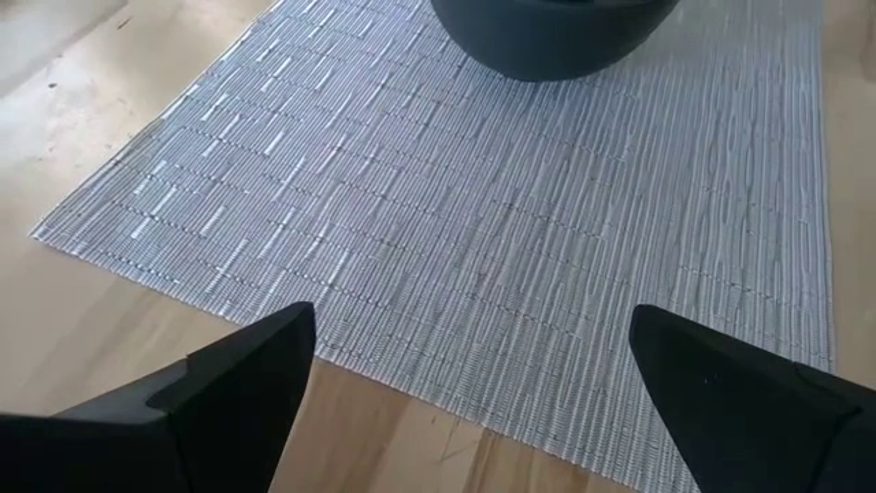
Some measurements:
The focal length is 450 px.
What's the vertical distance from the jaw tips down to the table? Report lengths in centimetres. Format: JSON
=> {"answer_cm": 8.7}
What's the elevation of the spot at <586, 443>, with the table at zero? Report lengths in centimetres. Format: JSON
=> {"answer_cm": 0.0}
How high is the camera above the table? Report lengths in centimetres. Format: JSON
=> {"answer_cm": 19.2}
